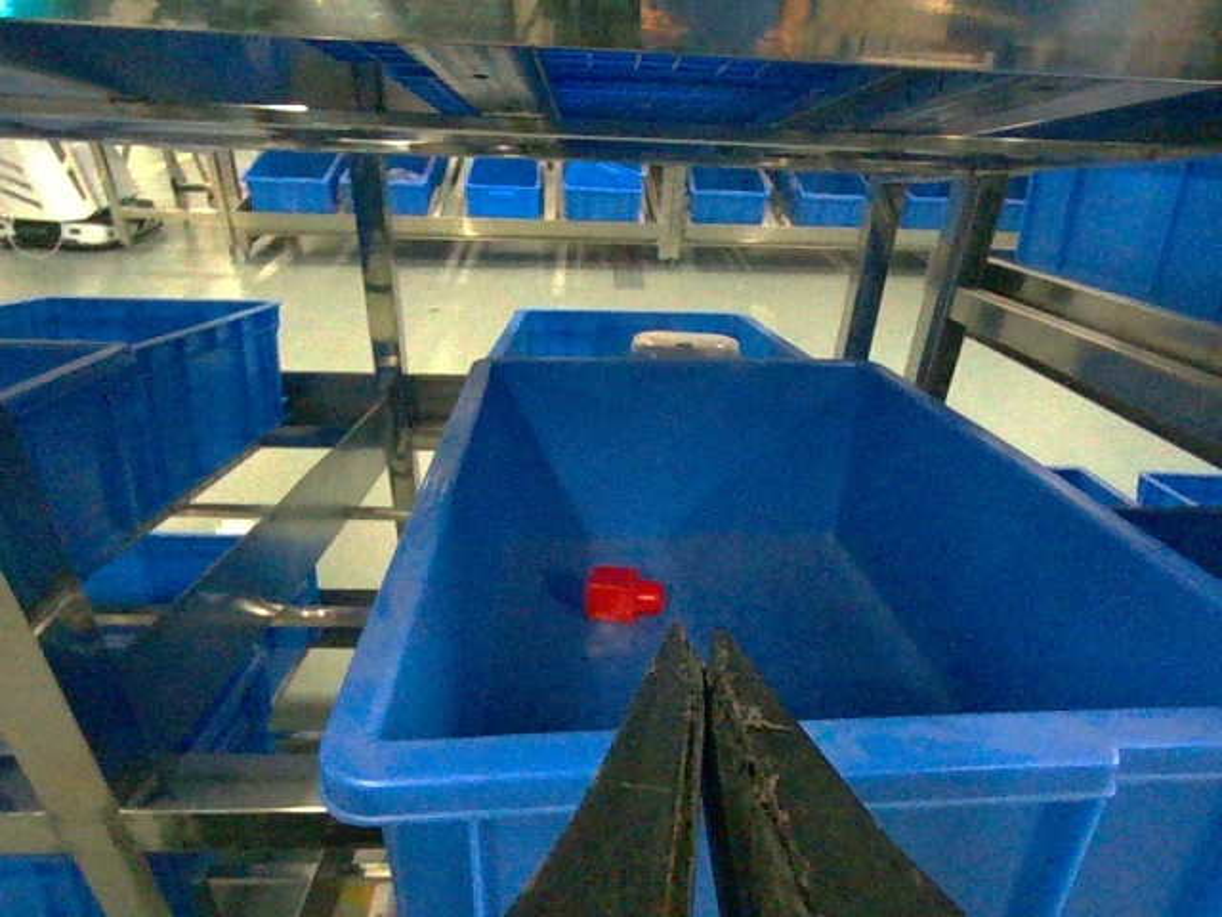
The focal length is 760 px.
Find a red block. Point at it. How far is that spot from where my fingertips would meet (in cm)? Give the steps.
Where the fingertips would meet: at (689, 648), depth ~ 10.1 cm
Red block: at (625, 593), depth ~ 57.9 cm
Forward = object depth - fingertip depth = 57.9 - 10.1 = 47.8 cm
Right of the fingertips ~ -0.7 cm
Down from the fingertips ~ 6.6 cm
Distance = sqrt(forward**2 + right**2 + down**2) = sqrt(47.8**2 + (-0.7)**2 + 6.6**2) = 48.3 cm
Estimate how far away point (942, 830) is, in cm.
24.2
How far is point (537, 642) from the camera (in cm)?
56.2
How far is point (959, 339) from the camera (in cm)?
103.6
